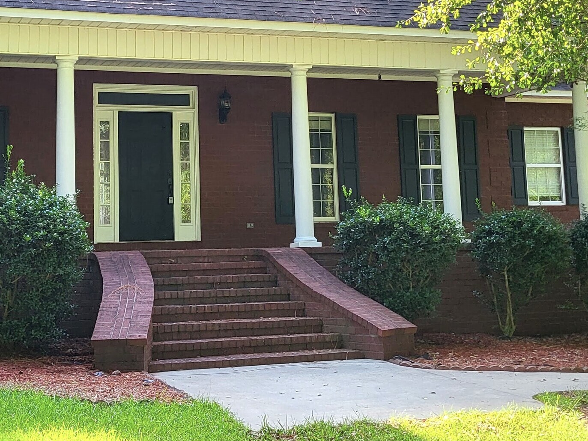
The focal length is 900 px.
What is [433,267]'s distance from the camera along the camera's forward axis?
1153cm

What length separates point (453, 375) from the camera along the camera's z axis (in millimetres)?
9321

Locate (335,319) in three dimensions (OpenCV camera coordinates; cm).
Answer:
(47, 114, 1084)

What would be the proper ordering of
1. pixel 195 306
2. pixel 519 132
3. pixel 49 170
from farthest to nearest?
1. pixel 519 132
2. pixel 49 170
3. pixel 195 306

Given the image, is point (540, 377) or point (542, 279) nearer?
point (540, 377)

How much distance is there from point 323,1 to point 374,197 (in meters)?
3.61

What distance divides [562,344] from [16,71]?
336 inches

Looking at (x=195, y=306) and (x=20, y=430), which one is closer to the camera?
(x=20, y=430)

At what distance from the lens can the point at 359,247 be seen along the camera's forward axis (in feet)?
38.8

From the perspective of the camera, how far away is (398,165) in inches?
610

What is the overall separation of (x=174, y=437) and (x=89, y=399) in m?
1.58

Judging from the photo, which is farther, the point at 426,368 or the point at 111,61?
the point at 111,61

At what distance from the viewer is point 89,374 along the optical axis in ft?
28.6

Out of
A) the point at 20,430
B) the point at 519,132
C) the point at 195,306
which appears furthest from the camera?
the point at 519,132

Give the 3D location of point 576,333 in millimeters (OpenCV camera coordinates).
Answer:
(3850, 1508, 12977)

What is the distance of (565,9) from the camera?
10.1m

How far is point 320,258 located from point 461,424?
19.2 ft

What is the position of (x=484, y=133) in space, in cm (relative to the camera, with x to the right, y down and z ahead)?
(332, -155, 1603)

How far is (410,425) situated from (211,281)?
17.2 ft

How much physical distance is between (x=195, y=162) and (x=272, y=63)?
7.63 feet

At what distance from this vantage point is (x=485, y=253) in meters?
12.0

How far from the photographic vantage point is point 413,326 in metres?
10.5

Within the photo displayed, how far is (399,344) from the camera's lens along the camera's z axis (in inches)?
407
